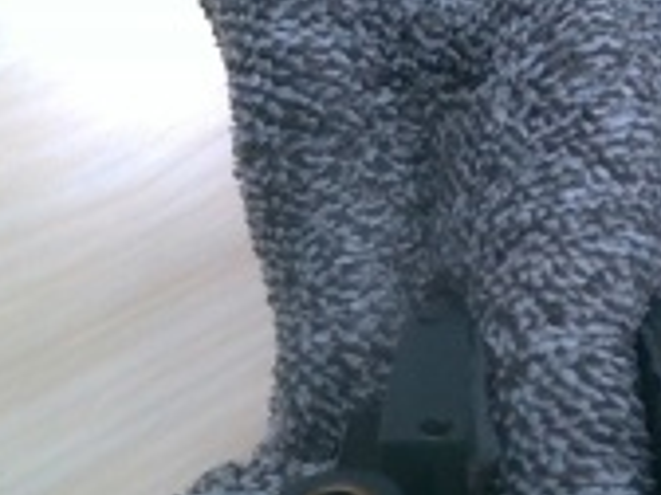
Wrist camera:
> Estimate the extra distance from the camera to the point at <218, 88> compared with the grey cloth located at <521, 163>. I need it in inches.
7.4 inches
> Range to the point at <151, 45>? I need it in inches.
11.7 inches
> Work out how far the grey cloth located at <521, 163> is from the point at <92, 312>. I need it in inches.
6.3 inches
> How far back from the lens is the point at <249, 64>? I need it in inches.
4.5 inches
